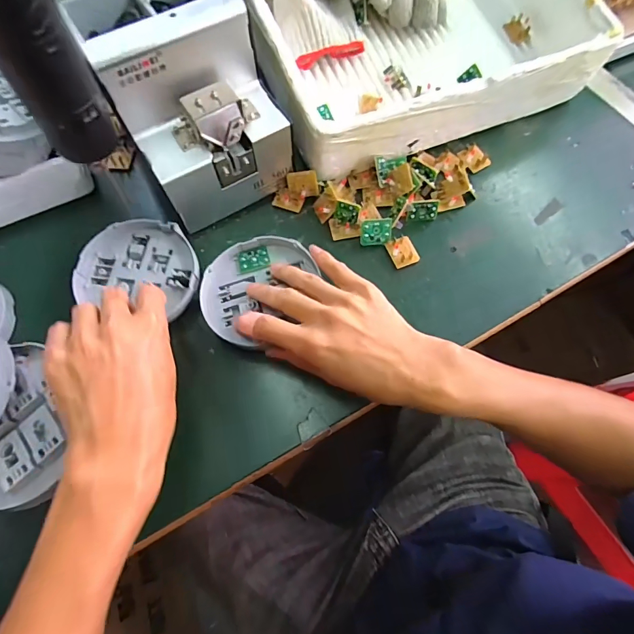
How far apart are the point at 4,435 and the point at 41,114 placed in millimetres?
220

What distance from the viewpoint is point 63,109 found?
187 millimetres

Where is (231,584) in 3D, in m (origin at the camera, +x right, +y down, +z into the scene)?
(-0.100, 0.316, 0.457)

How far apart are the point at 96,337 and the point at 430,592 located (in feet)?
1.229

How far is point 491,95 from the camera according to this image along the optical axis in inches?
14.39

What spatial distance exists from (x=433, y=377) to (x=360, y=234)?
0.539ft

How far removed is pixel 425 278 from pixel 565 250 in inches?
5.70

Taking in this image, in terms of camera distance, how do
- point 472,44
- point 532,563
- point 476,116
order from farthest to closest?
point 472,44, point 476,116, point 532,563

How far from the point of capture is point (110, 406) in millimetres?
234

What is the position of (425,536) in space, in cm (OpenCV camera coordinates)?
(12.5, 25.2, 44.1)

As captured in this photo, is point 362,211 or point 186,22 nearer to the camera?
point 186,22

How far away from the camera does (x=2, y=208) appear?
359 millimetres

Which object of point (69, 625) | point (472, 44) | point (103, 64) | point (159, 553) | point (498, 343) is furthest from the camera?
point (498, 343)

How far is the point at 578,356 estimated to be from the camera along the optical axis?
810mm

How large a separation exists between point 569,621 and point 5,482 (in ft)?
1.302

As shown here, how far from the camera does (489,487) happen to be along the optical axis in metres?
0.488

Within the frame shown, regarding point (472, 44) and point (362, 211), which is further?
point (472, 44)

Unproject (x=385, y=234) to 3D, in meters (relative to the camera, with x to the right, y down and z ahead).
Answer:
(0.066, -0.079, 0.370)

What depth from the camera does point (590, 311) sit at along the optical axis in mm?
734

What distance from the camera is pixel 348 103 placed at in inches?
16.08

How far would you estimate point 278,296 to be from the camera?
0.999 ft

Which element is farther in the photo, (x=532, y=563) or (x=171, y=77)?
(x=532, y=563)

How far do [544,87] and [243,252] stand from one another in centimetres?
34.8
